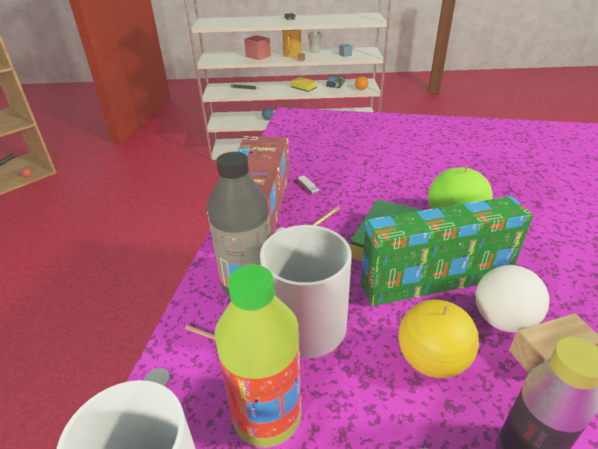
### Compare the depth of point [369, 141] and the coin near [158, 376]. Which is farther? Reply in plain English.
Point [369, 141] lies farther out.

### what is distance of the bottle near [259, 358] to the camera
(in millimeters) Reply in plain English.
The bottle near [259, 358] sits about 296 mm away.

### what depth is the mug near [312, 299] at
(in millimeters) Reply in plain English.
Somewhere near 383 mm.

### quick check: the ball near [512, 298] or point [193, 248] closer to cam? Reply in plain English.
The ball near [512, 298], I think.

